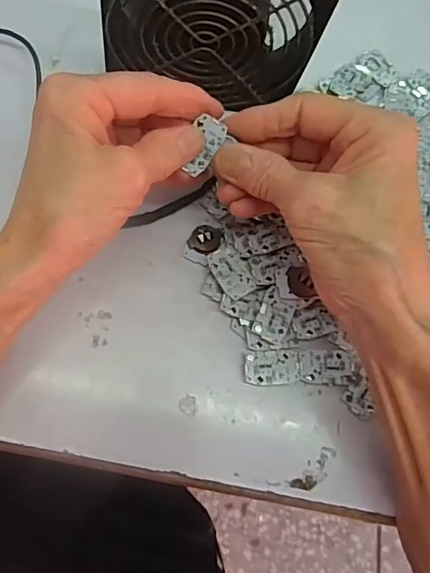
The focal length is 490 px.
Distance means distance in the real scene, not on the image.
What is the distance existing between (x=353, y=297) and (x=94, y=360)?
140 mm

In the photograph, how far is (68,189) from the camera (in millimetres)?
192

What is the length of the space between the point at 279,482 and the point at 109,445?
8.9 cm

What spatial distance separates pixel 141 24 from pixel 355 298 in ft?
0.591

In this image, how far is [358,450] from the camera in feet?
0.929

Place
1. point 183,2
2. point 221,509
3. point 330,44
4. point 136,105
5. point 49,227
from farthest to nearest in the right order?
point 221,509 → point 330,44 → point 183,2 → point 136,105 → point 49,227

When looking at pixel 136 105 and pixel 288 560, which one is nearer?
pixel 136 105

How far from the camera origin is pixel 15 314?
20.9 cm

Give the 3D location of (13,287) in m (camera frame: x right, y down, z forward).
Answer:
(-0.088, 0.000, 0.200)

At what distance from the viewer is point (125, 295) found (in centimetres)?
28.2

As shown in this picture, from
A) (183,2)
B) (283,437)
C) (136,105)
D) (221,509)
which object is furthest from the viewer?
(221,509)

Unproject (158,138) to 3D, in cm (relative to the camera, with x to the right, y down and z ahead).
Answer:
(-2.8, -7.2, 22.8)

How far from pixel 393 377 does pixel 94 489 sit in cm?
37.2

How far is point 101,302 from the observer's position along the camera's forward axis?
278mm

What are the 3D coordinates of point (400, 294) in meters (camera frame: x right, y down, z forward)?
(0.071, 0.001, 0.211)

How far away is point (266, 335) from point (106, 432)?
10.1cm

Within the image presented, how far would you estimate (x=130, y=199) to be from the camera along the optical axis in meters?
0.207

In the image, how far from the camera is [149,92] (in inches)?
8.43

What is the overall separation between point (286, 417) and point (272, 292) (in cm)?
6.7

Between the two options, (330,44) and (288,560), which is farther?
(288,560)

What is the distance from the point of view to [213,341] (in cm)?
28.2

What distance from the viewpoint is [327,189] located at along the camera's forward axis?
0.213m
